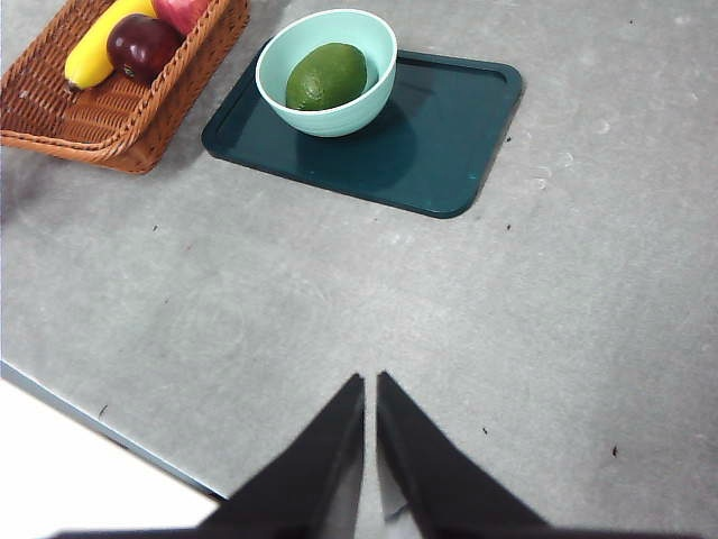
depth of the dark tray at [449, 135] (cm) ... 42.6
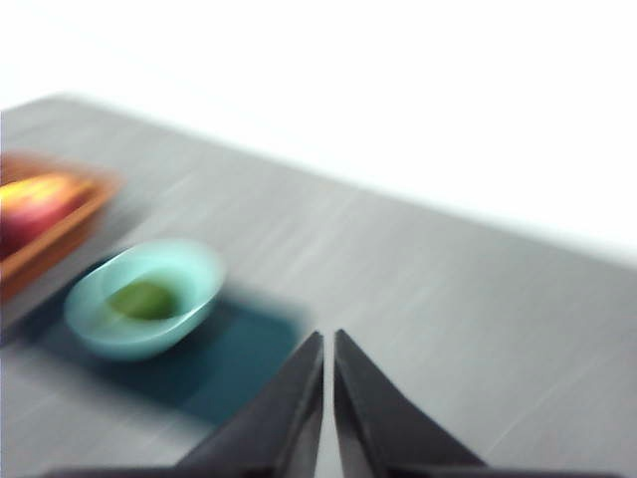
depth of the spot at [560, 447] (cm) ... 41.9
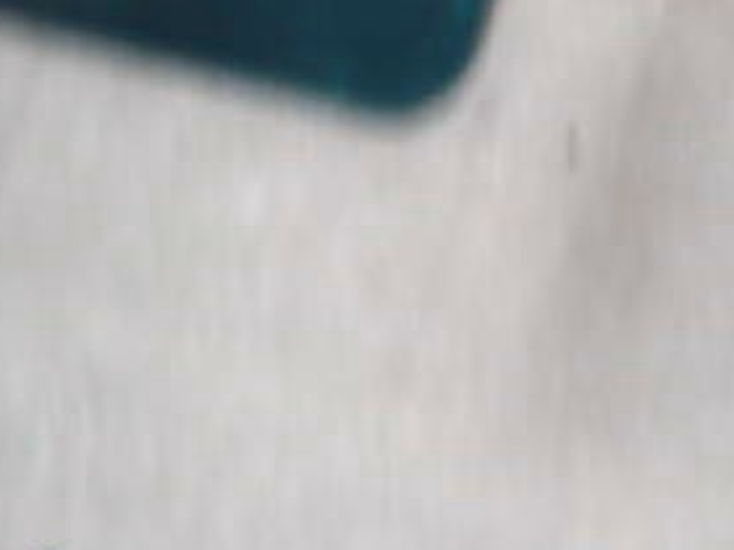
depth of the spot at [171, 425] (cm) ... 31.5
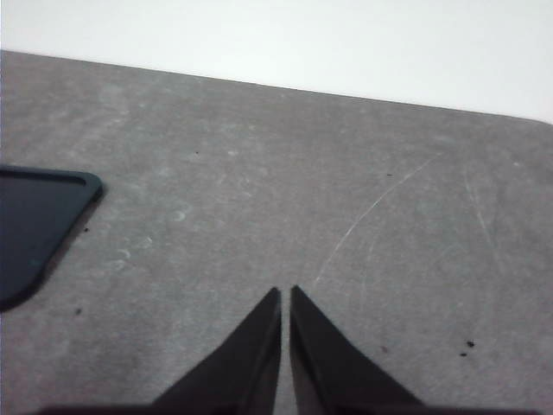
depth of the spot at [117, 162] (cm) ... 40.4
